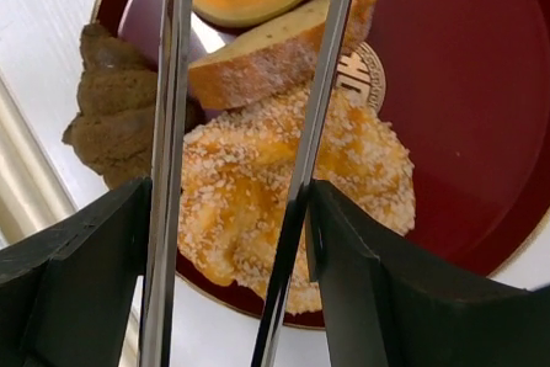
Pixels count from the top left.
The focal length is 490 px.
Operator: Would panning the wrist camera slightly left bring the plate located at 480,43 nearer the image centre?
Robot: no
Operator: What sign is the plate located at 480,43's horizontal offset from centre if rightward counts as positive, negative or positive?
Robot: positive
